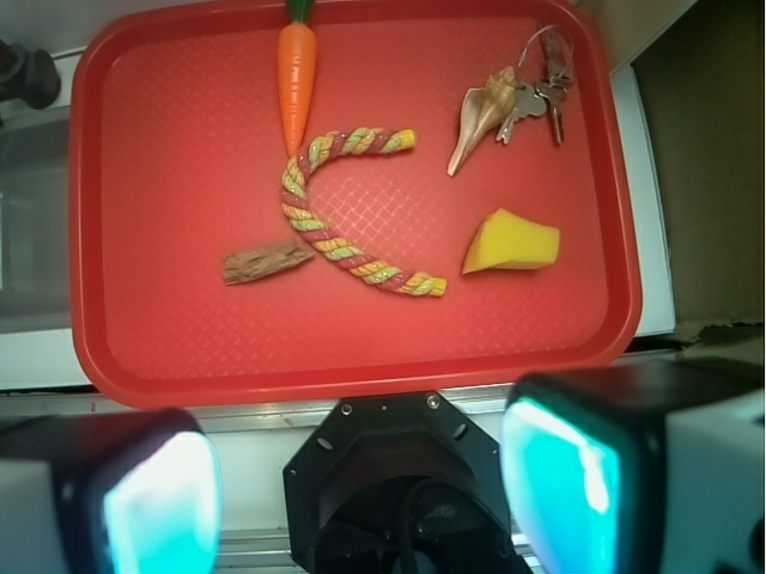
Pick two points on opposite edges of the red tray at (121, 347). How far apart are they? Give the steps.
Physical size: about 40.1 cm
Opposite edges: (70, 213), (624, 174)
Apparent size = sqrt((624 - 70)^2 + (213 - 174)^2) = 555 px
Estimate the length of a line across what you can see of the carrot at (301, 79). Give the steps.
Physical size: about 2.6 cm
Opposite edges: (278, 79), (314, 79)
Apparent size = 314 - 278 = 36 px
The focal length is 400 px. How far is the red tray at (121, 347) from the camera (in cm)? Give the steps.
Depth = focal length * physical size / apparent size = 400 * 40.1 / 555 = 28.9 cm
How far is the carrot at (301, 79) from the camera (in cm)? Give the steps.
Depth = focal length * physical size / apparent size = 400 * 2.6 / 36 = 28.9 cm
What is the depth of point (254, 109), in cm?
28.8
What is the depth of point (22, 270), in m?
0.284
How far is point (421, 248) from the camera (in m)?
0.280
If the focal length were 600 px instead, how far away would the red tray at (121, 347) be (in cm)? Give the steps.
Depth = focal length * physical size / apparent size = 600 * 40.1 / 555 = 43.4 cm
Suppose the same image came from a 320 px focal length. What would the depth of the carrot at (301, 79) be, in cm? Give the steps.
Depth = focal length * physical size / apparent size = 320 * 2.6 / 36 = 23.1 cm
